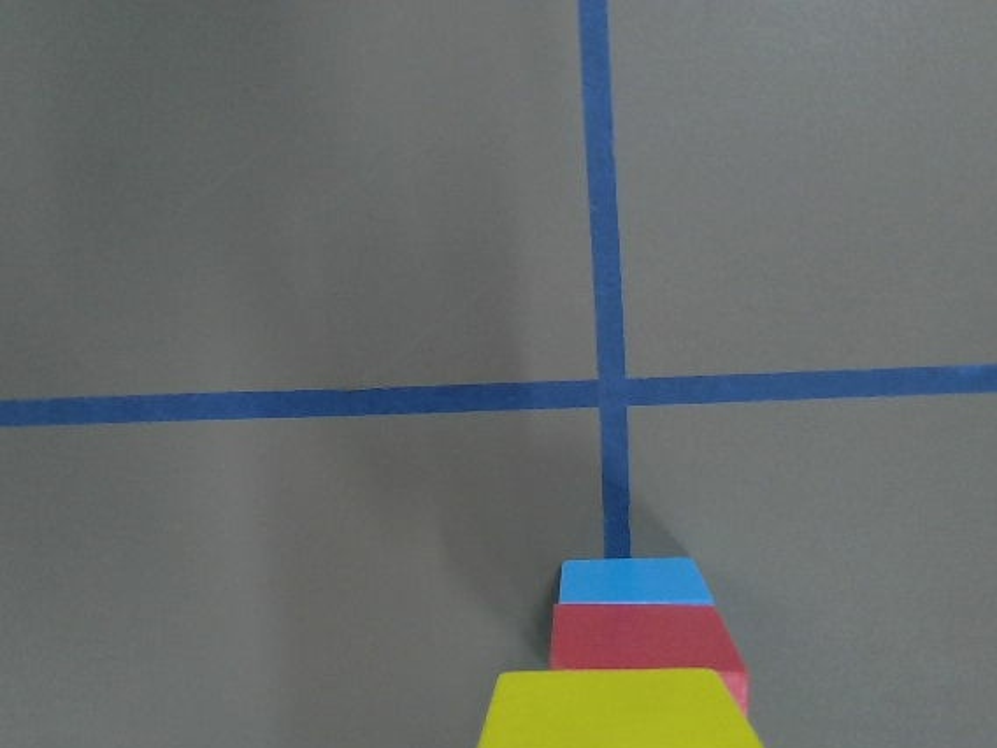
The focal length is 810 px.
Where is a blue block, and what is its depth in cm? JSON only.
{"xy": [590, 580], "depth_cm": 27.6}
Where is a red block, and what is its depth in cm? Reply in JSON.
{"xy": [599, 636], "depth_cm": 22.9}
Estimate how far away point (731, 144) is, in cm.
28.4
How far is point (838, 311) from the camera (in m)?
0.29
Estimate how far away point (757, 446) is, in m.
0.29
